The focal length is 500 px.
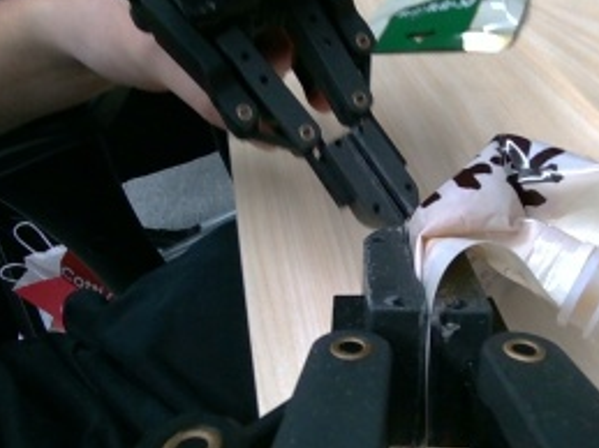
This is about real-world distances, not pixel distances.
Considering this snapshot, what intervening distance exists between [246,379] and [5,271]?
1.087 meters

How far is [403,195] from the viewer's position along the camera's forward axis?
17.6cm

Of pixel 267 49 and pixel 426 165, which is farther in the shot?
pixel 426 165

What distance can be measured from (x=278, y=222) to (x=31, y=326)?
1.193 m

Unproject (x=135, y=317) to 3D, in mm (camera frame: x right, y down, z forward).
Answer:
(-104, 60, 337)

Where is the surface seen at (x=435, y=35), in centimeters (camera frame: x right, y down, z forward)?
(8.9, -12.2, 31.9)

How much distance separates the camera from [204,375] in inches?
11.54

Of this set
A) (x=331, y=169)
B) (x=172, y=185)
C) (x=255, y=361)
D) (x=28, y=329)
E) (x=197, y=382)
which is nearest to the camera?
(x=331, y=169)

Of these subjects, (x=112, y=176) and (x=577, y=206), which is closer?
(x=577, y=206)

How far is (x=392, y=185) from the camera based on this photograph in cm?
17.6

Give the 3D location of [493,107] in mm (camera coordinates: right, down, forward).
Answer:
(105, -63, 262)

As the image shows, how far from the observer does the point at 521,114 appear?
0.249 meters

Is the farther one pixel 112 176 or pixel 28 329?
pixel 28 329

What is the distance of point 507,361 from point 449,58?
0.280m

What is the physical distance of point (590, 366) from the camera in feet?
0.524

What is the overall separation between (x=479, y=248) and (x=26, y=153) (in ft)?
1.217

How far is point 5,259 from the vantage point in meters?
1.219

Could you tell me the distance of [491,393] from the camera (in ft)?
0.206

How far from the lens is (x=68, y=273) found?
113.4 centimetres

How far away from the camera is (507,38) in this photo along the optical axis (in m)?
0.288

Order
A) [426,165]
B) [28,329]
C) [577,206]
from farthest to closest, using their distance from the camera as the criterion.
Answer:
[28,329], [426,165], [577,206]

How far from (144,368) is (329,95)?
0.204 meters
